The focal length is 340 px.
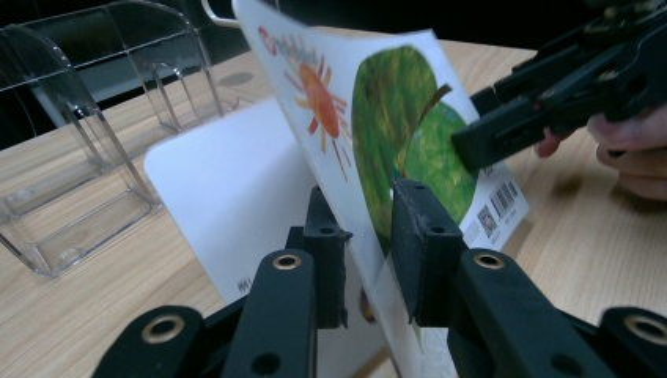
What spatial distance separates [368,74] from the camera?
13.7 cm

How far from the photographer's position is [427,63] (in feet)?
0.597

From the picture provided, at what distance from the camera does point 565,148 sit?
278mm

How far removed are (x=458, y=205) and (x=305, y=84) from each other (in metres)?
0.113

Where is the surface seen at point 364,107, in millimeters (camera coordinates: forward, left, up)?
(126, -12, 30)

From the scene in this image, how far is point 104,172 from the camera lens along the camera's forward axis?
1.046ft

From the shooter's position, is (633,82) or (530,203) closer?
(633,82)

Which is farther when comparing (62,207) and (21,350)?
(62,207)

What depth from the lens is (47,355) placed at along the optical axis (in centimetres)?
18.3

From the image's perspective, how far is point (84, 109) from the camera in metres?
0.222

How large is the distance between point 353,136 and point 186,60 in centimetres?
21.3

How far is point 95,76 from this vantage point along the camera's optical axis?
4.967 ft

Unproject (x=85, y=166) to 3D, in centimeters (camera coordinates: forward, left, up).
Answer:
(32.4, 23.6, 2.1)

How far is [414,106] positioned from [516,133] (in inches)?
2.14

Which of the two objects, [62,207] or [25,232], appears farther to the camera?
[62,207]

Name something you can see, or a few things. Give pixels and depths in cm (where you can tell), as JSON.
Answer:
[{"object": "white page", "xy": [228, 181]}, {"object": "raised cover", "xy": [394, 118], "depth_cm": 14.8}]

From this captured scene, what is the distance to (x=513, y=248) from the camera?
0.678 ft

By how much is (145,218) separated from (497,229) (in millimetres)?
248
